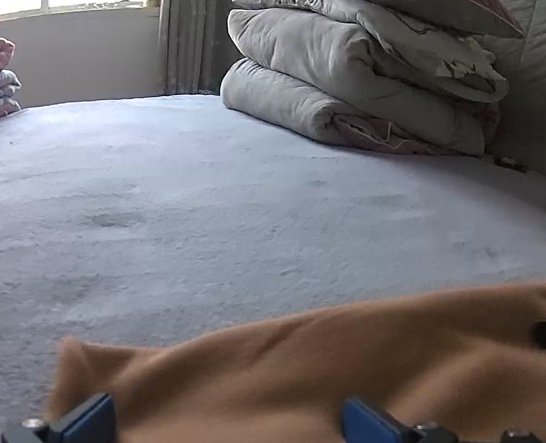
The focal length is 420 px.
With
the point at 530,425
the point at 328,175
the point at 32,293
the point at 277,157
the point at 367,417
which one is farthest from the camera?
the point at 277,157

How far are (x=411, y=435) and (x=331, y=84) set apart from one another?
0.73 meters

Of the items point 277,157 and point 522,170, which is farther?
point 522,170

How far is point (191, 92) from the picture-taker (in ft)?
7.52

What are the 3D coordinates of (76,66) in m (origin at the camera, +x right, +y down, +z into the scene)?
(-1.059, -0.921, 2.092)

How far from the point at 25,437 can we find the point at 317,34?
2.711 ft

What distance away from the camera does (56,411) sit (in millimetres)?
124

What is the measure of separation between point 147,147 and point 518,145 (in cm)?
82.6

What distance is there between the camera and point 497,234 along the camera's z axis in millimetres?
424

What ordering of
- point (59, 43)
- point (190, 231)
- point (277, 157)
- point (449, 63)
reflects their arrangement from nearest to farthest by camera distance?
1. point (190, 231)
2. point (277, 157)
3. point (449, 63)
4. point (59, 43)

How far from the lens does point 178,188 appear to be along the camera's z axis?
0.45 meters

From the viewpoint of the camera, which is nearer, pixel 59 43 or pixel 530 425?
pixel 530 425

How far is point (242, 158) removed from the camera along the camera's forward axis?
0.59 m

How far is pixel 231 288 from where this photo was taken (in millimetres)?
263

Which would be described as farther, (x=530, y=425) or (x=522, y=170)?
(x=522, y=170)

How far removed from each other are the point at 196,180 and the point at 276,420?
0.38m

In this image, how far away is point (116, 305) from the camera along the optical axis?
0.757 feet

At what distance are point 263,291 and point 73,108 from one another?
3.865 ft

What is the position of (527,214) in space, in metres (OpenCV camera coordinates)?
(0.358, -0.027, 0.521)

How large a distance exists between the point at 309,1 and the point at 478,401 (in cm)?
89.6

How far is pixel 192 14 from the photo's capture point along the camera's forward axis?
2147mm

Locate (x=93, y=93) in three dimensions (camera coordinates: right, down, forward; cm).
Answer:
(-97.7, -76.2, 217.4)

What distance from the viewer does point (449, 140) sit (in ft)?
2.80
